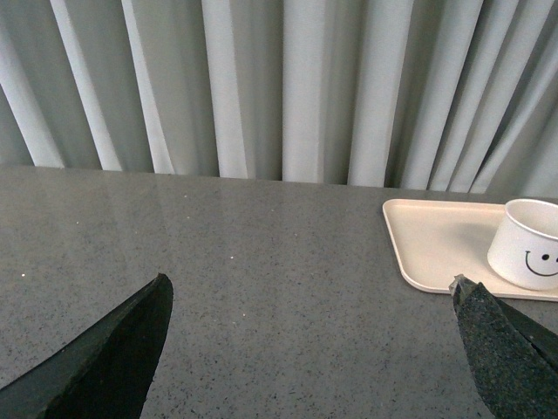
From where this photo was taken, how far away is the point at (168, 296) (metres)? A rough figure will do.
0.10

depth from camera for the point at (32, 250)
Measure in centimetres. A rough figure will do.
51

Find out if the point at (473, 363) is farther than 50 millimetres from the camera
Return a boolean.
true

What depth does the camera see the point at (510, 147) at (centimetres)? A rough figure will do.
60

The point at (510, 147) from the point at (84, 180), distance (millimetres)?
815

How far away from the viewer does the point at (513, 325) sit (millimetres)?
77

